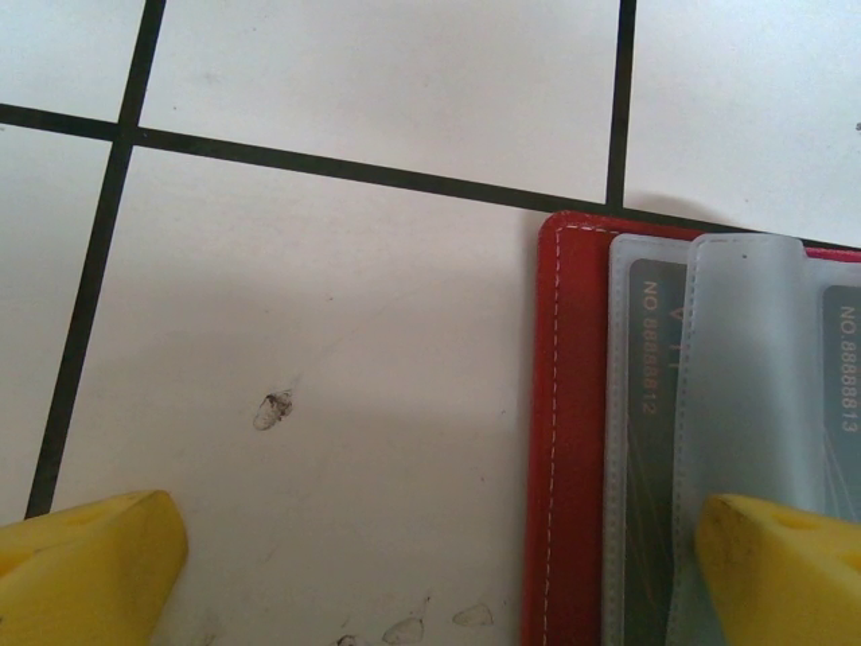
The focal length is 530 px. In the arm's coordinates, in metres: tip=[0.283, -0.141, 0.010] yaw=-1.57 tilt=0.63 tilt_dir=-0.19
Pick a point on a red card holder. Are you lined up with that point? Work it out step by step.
Red card holder: pixel (569, 377)
Spot straight below the gripper: (431, 513)
Error right in the picture ≈ 0.026 m
Error up in the picture ≈ 0.026 m
Picture right, in the arm's axes = (cos(yaw), sin(yaw)) = (cos(-1.57), sin(-1.57)) = (0.001, -1.000)
Picture up, in the arm's axes = (-sin(yaw), cos(yaw)) = (1.000, 0.001)
Move = error right × picture right + error up × picture up = 0.026 × (0.001, -1.000) + 0.026 × (1.000, 0.001) = (0.026, -0.026) m
Target = tip + move = (0.283, -0.141) + (0.026, -0.026) = (0.309, -0.167) m
Length of the move = √(0.026² + (-0.026)²) = 0.037 m
Lined up (within 0.02 m)? 0.037 ≥ 0.02, so no
